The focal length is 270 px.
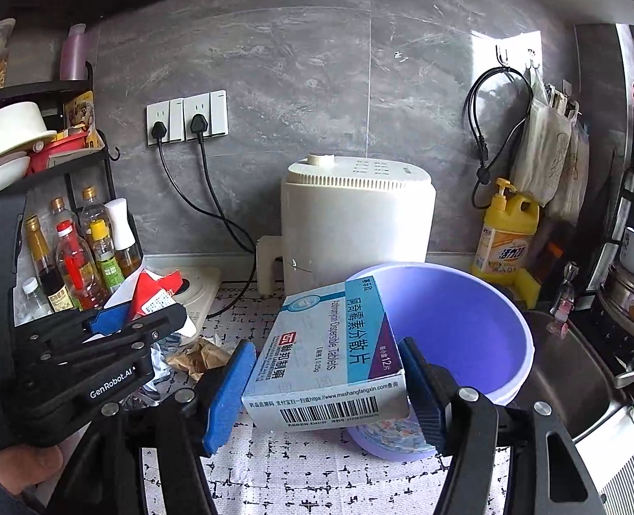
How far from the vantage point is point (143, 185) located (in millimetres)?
490

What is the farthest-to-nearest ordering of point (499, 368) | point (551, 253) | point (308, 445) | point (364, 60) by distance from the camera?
point (551, 253) > point (364, 60) > point (308, 445) > point (499, 368)

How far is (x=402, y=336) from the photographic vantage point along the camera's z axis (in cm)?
32.6

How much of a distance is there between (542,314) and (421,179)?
1.501ft

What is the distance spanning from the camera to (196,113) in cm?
42.7

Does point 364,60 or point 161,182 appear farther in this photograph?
point 161,182

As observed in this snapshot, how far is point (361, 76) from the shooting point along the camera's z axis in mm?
414

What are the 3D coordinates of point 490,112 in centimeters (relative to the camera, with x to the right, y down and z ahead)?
(35.7, -30.9, 42.6)

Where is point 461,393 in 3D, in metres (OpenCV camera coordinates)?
(0.047, 0.044, 0.072)

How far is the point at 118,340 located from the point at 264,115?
451 mm

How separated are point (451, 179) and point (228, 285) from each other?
515 millimetres

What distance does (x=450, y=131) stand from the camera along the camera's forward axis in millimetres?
456

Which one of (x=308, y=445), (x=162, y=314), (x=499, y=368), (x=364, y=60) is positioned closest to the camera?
(x=162, y=314)

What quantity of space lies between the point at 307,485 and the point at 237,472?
0.256 feet

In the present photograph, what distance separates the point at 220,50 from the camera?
1.237 feet

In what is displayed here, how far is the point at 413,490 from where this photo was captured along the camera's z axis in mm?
200

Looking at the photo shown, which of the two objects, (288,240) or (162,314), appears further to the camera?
(288,240)

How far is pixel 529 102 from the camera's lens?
40.0 cm

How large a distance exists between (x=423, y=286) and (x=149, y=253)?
0.59 metres

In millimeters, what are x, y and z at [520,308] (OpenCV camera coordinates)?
(441, 106, 466)

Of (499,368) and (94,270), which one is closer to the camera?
(499,368)

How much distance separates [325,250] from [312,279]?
0.05 metres

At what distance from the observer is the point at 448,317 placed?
298 millimetres
